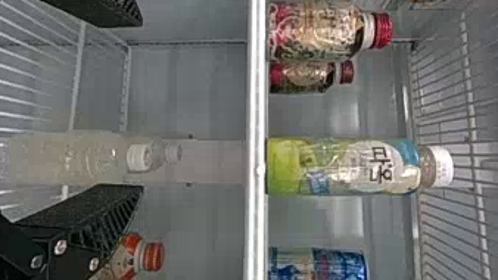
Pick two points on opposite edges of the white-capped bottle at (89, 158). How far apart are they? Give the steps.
Actual size ≈ 20.7 cm
Edges: (9, 158), (180, 158)
Size in pixels = 180 - 9 = 171 px
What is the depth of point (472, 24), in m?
0.44
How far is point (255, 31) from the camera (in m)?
0.29
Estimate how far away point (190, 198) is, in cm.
60.7
